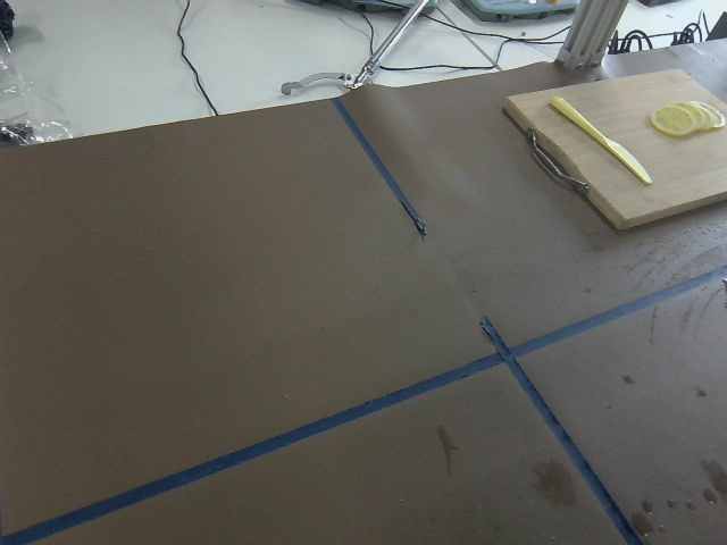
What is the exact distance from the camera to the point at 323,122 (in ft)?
2.11

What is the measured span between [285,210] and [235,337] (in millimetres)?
157

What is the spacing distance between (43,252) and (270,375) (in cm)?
24.3

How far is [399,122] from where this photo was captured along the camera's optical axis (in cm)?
66.0

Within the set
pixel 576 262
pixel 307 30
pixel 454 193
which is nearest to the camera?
pixel 576 262

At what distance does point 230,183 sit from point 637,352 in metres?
0.44

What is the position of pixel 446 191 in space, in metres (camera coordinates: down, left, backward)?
(-0.095, -0.093, -0.594)

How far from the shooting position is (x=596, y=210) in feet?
1.98

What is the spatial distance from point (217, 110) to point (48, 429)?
0.55 m

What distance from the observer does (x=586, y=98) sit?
717 millimetres

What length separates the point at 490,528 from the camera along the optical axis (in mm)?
378

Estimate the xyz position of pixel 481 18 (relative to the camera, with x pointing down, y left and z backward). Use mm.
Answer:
(-525, -239, -1079)

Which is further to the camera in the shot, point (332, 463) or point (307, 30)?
point (307, 30)

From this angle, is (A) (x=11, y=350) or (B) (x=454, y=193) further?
(B) (x=454, y=193)

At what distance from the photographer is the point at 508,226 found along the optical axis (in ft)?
1.87

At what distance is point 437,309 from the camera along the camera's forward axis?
19.39 inches

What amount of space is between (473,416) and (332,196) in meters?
0.27

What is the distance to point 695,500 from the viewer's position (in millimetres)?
408

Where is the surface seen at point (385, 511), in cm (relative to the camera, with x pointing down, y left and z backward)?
(16.8, -1.5, -37.7)

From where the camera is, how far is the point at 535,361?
0.47 meters

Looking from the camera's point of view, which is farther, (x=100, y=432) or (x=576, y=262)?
(x=576, y=262)

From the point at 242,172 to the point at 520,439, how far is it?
386 millimetres

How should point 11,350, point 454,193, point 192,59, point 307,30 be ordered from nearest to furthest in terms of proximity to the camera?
point 11,350
point 454,193
point 192,59
point 307,30
